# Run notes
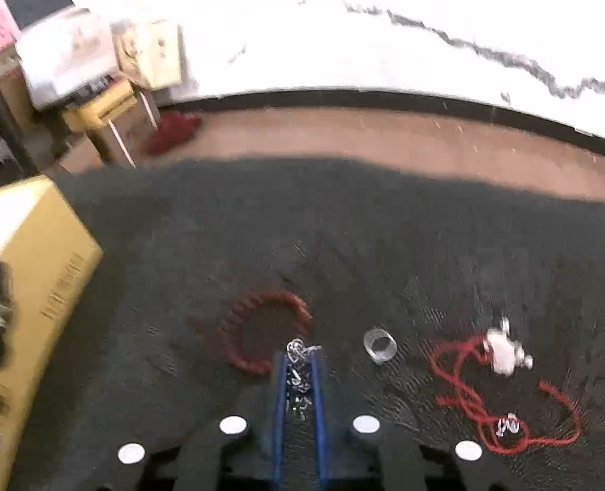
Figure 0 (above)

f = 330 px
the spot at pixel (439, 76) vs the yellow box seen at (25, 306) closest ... yellow box seen at (25, 306)
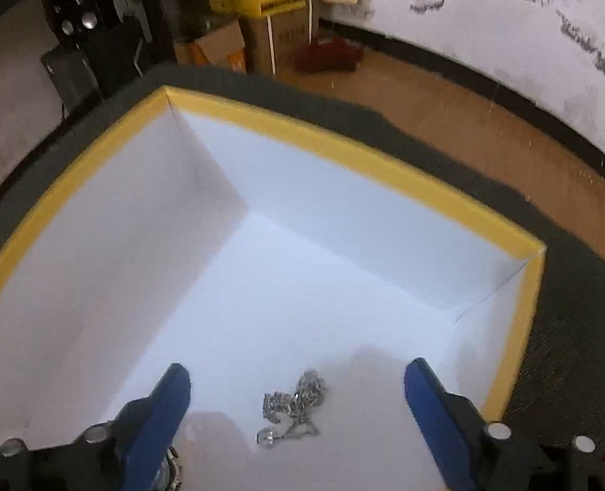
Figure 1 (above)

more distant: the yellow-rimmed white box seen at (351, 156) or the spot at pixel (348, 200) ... spot at pixel (348, 200)
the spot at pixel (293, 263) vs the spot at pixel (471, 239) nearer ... spot at pixel (471, 239)
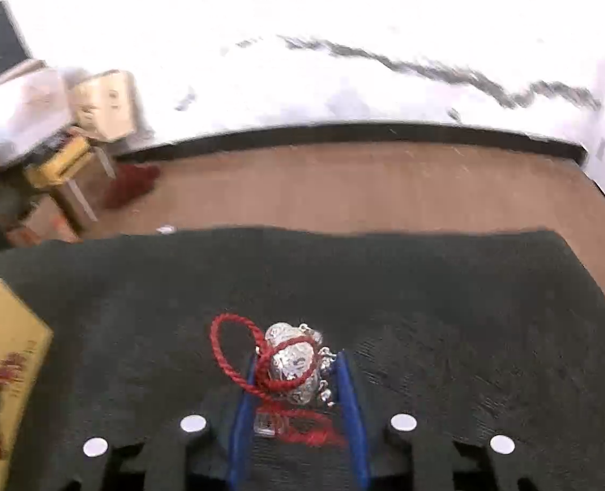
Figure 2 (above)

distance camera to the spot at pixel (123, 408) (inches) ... 9.5
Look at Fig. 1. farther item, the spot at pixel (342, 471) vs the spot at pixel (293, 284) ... spot at pixel (293, 284)
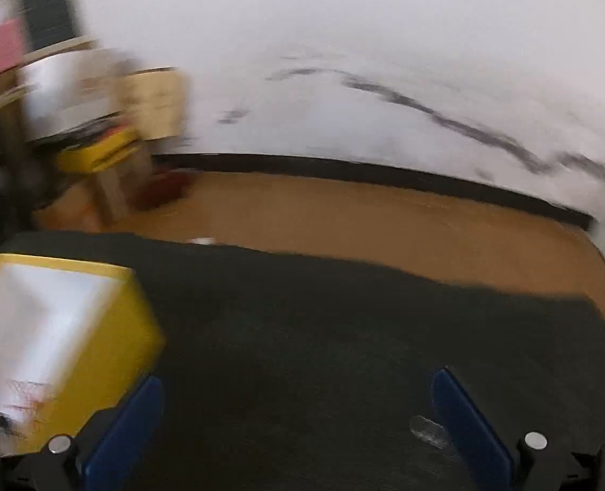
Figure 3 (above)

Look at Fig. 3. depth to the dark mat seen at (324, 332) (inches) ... 13.5
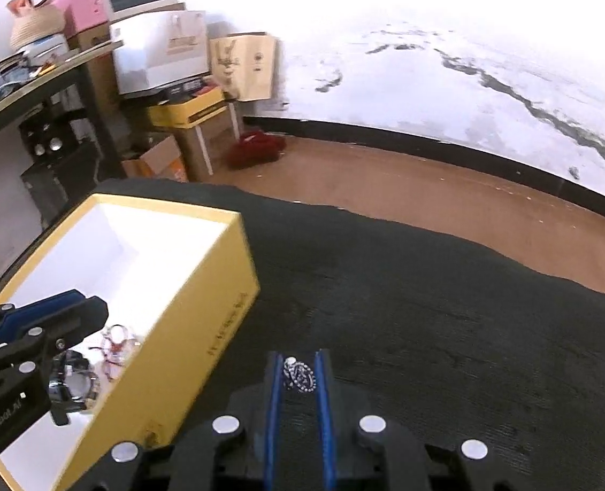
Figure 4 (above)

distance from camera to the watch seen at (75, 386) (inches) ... 9.9
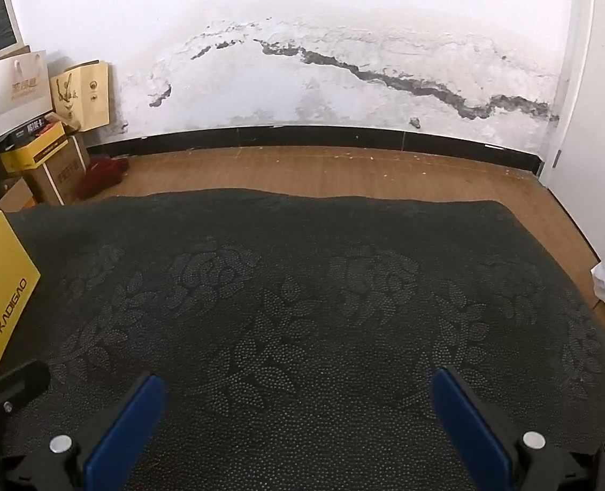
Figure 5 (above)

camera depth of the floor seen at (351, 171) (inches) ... 54.2
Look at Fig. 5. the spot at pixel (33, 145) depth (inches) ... 38.0
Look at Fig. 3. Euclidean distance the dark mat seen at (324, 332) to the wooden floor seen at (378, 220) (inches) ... 41.2
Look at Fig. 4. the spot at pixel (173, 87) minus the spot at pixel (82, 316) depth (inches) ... 39.5
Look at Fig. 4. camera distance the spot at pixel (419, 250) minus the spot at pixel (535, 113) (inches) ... -26.5
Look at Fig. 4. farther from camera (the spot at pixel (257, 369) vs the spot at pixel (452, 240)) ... spot at pixel (452, 240)
